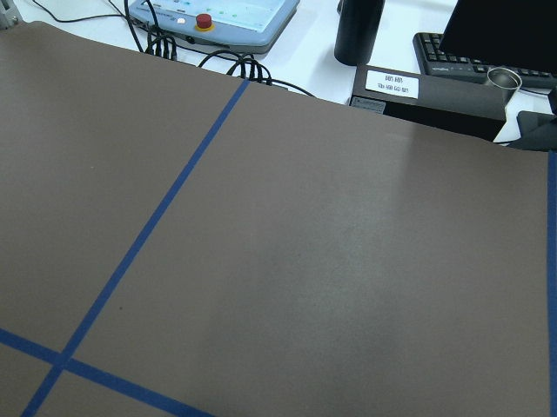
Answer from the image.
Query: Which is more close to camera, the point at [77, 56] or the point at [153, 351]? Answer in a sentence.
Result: Of the point at [77, 56] and the point at [153, 351], the one in front from the camera's view is the point at [153, 351].
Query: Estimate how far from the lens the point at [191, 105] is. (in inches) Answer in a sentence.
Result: The point at [191, 105] lies at roughly 20.2 in from the camera.
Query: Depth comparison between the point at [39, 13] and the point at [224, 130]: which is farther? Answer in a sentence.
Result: Of the point at [39, 13] and the point at [224, 130], the more distant from the viewpoint is the point at [39, 13].
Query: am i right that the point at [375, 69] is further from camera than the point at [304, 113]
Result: Yes
